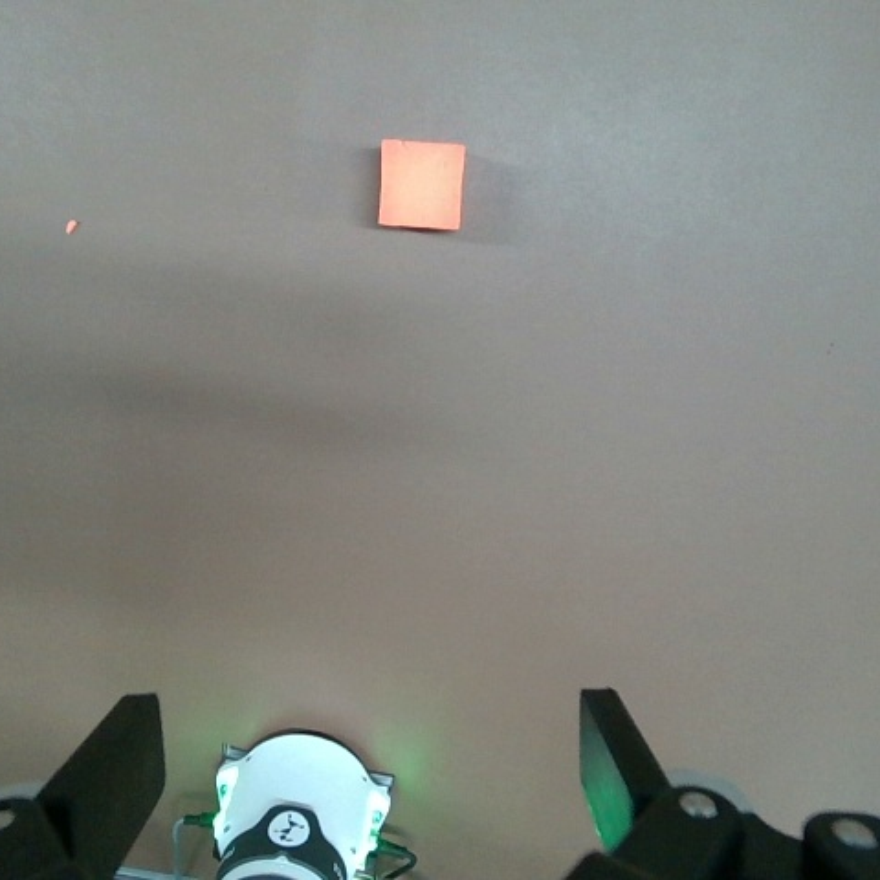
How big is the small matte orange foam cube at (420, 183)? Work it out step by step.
True size ≈ 6.5 cm
Endpoints: (418, 228), (423, 142)
Size in the image = √((423 - 418)² + (228 - 142)²) = 86 px
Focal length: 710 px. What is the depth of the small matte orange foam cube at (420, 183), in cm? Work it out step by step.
Distance from the camera = focal length × true size / size in the image = 710 × 6.5 / 86 = 53.7 cm
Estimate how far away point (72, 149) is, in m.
0.578
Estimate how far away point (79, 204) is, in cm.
59.2
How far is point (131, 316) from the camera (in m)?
0.620
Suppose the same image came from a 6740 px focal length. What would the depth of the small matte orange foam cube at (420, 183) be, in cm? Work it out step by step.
Distance from the camera = focal length × true size / size in the image = 6740 × 6.5 / 86 = 509.4 cm
